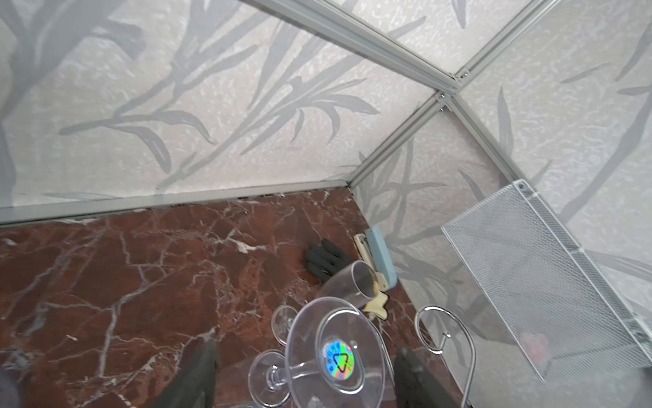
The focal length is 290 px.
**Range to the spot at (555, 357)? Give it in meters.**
0.656 meters

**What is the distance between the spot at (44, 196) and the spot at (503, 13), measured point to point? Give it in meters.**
0.892 meters

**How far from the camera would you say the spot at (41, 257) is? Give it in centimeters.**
35.8 centimeters

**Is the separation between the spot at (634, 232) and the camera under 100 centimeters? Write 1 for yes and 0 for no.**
1

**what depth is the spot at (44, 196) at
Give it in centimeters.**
39.3 centimeters

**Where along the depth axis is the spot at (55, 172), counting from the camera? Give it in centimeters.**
37.3 centimeters

